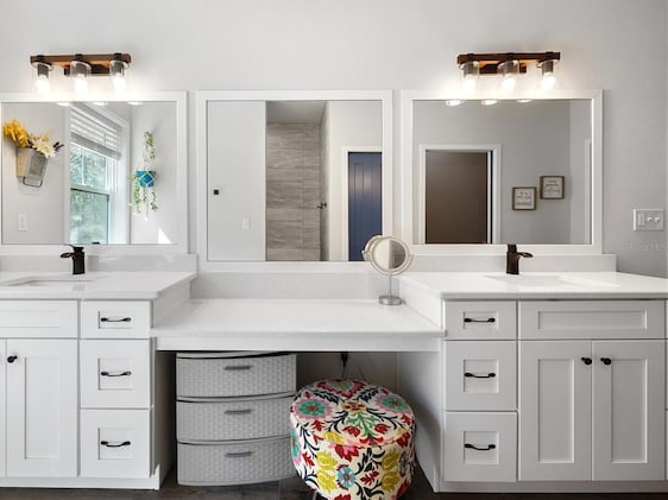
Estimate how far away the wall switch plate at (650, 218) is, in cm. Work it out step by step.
Edge pixels: (632, 220), (664, 220)
Actual size ≈ 16.1 cm
Size in the image = 664 - 632 = 32 px
Focal length ≈ 410 px
Depth = focal length * actual size / size in the image = 410 * 16.1 / 32 = 206.3 cm
